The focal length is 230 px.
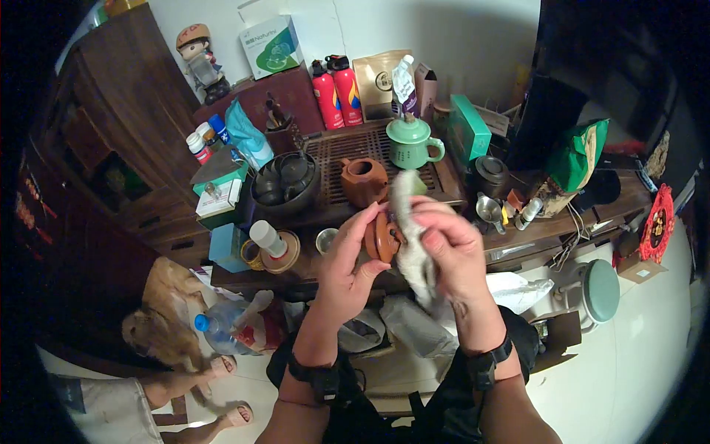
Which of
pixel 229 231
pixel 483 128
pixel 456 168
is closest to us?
pixel 483 128

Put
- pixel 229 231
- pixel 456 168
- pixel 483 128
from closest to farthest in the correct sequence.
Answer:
1. pixel 483 128
2. pixel 229 231
3. pixel 456 168

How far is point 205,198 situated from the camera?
50.1cm

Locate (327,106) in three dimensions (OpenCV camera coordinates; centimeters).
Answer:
(-10.8, -36.8, 62.3)

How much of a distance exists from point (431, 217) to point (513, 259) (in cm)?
66.6

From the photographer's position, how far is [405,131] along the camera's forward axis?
43.9 cm

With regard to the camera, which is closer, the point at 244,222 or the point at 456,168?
the point at 244,222

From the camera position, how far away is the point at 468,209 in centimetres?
51.0

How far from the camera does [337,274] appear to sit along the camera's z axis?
22.8 cm

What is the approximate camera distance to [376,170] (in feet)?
1.431

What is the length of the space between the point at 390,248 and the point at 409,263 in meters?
0.028

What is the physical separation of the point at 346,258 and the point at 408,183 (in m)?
0.118

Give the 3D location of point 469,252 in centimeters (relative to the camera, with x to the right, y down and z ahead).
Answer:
(10.9, 2.6, 21.6)

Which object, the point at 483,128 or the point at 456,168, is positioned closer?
the point at 483,128

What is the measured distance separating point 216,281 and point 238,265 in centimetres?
14.2

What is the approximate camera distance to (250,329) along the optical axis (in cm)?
55.0

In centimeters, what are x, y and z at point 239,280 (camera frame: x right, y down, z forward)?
(-35.2, 15.0, 57.0)

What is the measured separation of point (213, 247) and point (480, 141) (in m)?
0.673

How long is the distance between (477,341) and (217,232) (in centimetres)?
58.1

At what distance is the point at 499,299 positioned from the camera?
54.6 centimetres

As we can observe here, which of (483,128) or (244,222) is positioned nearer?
(483,128)

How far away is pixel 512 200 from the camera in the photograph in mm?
481

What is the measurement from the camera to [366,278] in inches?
9.48
